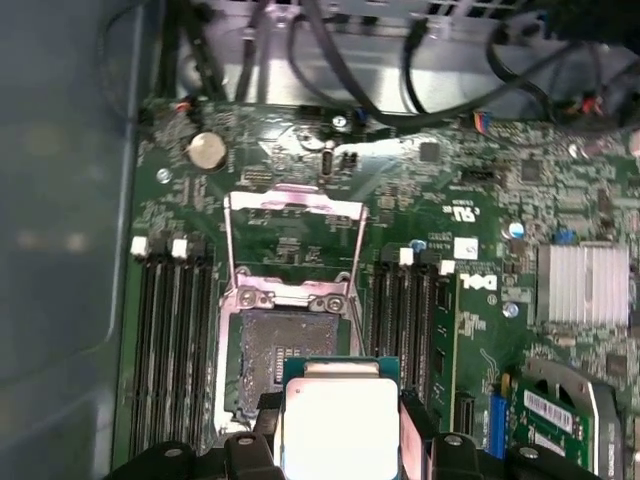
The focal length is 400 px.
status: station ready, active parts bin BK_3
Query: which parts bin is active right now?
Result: The active parts bin is BK_3.
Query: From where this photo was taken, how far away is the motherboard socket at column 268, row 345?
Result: 8.3 inches.
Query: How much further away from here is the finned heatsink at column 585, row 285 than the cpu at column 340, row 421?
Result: 2.7 inches.
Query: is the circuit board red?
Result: no, it's green
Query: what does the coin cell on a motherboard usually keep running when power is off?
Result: the real-time clock
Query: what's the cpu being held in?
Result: the black gripper jaws
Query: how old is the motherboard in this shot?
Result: Can't tell the board's age from a photo.
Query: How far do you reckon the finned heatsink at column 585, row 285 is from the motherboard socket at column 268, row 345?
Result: 6.8 inches.
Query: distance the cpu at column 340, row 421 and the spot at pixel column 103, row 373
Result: 5.1 inches.
